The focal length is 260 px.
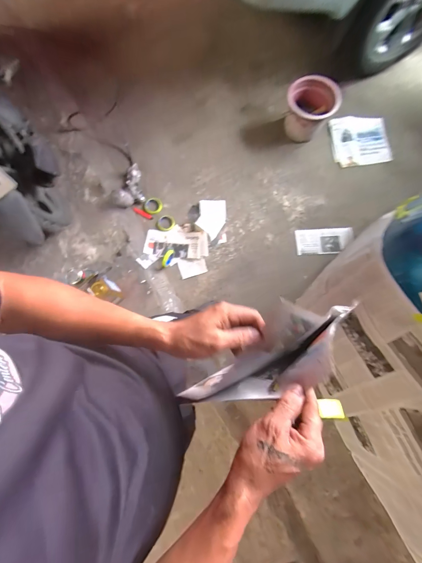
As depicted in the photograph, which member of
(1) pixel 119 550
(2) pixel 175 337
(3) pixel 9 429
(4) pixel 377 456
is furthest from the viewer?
(4) pixel 377 456

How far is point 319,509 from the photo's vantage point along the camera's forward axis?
46.92 inches

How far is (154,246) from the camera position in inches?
55.77

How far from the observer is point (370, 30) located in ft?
4.771

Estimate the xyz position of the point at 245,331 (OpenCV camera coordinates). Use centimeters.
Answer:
(4.7, 6.7, 34.7)

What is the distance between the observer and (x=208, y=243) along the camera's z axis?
4.561 feet

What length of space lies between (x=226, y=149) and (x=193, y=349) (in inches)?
59.06

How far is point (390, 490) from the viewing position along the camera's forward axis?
0.778m

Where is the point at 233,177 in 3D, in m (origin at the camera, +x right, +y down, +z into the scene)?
(0.133, -0.603, 1.510)

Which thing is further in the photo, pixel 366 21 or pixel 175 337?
pixel 366 21

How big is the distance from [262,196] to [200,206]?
368mm

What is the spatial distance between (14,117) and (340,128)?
1752mm

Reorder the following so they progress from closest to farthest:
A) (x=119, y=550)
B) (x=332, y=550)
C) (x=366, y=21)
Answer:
(x=119, y=550) < (x=332, y=550) < (x=366, y=21)

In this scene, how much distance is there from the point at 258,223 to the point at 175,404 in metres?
1.203

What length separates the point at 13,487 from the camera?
160 mm

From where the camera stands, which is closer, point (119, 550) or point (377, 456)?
point (119, 550)

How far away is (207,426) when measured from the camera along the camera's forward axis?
117.6 cm

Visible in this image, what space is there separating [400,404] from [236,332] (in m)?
0.526

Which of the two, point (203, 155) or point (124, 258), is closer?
point (124, 258)

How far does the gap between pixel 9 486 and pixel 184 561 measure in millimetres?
193

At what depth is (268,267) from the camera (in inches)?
55.29

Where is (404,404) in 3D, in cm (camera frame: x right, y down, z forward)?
(44.0, 28.0, 59.1)

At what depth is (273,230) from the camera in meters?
1.446
